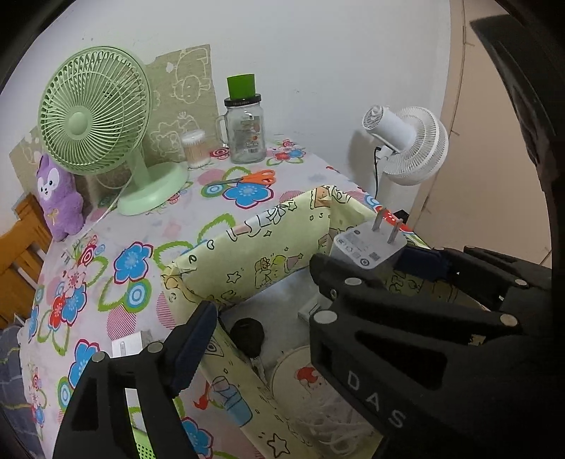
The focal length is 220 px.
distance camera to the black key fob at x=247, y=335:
0.181 metres
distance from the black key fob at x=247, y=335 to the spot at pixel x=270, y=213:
0.109 metres
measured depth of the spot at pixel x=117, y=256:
0.269 metres
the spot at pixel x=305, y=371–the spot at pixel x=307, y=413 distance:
0.036 metres
